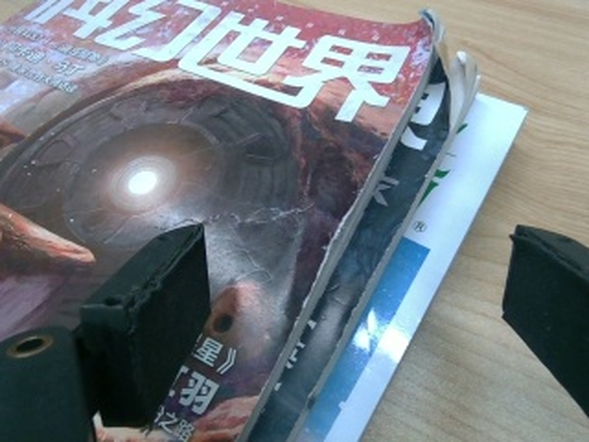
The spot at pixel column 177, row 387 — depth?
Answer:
Approx. 9.7 centimetres.
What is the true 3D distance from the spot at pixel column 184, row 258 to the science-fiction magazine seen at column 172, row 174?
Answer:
Approx. 5.8 centimetres.
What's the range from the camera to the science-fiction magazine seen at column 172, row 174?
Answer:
Approx. 13.0 centimetres.
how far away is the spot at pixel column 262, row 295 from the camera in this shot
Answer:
Approx. 10.5 centimetres.
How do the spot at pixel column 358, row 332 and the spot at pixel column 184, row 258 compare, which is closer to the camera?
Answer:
The spot at pixel column 184, row 258.
